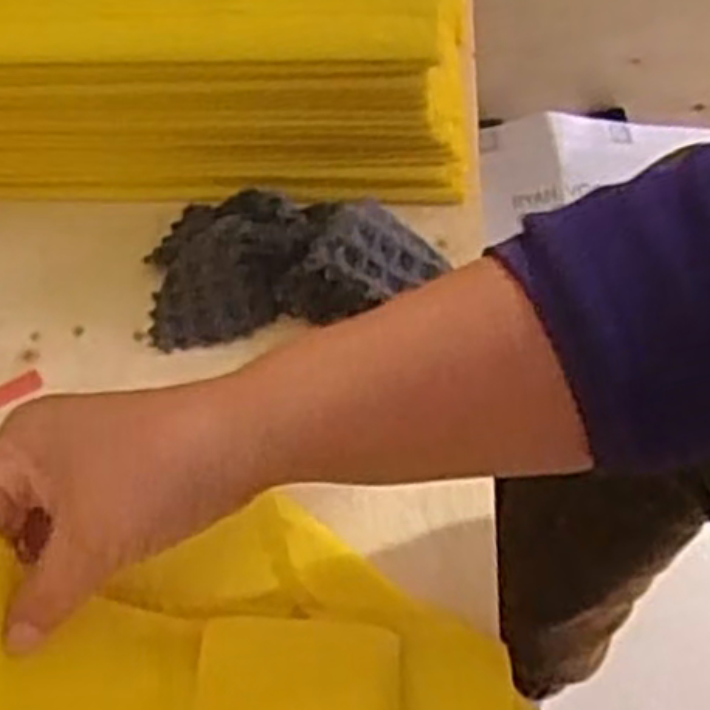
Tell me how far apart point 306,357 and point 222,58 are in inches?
6.49

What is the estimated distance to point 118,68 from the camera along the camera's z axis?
0.475m

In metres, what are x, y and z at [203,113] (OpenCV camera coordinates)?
(-0.073, -0.117, 0.514)

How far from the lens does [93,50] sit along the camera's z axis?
0.465m

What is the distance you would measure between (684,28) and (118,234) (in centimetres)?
62.5

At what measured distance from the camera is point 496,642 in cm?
44.2

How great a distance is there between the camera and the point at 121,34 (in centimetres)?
46.4

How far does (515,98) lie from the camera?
0.999 metres

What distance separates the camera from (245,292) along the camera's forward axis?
1.675ft

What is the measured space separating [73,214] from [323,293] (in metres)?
0.154

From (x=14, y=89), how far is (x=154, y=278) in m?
0.114

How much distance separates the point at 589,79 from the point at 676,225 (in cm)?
67.0

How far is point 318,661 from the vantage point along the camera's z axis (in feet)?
1.380

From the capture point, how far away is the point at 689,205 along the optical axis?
371 millimetres

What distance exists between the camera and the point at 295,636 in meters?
0.423

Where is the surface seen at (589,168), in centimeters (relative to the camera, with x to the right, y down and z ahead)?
(20.8, -16.8, 98.5)

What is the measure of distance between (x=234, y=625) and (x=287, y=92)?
23.4 cm

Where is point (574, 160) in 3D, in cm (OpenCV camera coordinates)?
(19.4, -17.5, 98.4)
